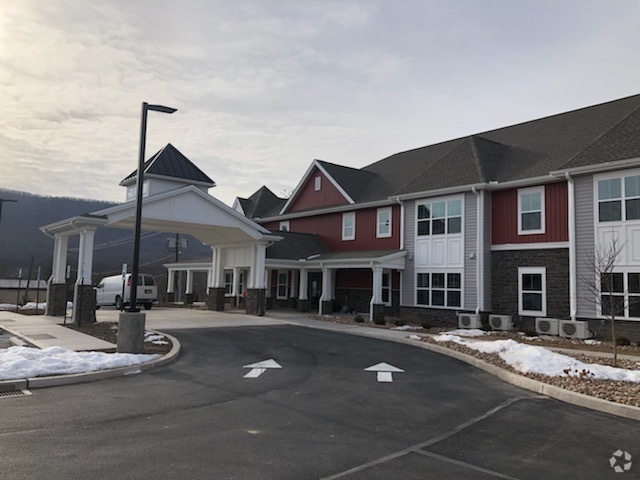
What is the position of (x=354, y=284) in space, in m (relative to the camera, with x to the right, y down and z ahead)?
(1.89, 2.44, 28.20)

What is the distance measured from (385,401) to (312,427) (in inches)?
80.9

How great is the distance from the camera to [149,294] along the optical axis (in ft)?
94.6

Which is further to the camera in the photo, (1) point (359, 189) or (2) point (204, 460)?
(1) point (359, 189)

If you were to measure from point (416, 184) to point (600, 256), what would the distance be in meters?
9.24

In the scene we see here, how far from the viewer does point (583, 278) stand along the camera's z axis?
58.9 feet

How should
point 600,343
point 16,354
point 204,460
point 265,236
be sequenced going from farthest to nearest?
point 265,236, point 600,343, point 16,354, point 204,460

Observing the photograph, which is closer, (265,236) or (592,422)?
(592,422)

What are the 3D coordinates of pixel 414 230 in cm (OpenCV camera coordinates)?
(445, -45, 2422)

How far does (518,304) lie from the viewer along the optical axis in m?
20.2

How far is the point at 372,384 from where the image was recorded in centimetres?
968

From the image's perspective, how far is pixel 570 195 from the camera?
60.2 ft

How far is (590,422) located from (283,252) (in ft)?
71.2

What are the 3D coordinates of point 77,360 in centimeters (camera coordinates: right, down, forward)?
(-478, 237, 1014)

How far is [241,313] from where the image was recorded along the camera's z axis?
2617 cm

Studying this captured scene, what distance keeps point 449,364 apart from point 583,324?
24.7ft

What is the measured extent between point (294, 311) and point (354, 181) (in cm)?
837

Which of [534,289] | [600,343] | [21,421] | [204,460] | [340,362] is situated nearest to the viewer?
[204,460]

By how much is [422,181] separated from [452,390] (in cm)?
1609

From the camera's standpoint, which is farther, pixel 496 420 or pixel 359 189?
pixel 359 189

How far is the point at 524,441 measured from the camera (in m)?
6.36

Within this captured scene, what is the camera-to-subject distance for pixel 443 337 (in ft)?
53.2

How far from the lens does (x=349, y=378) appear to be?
10.2 m
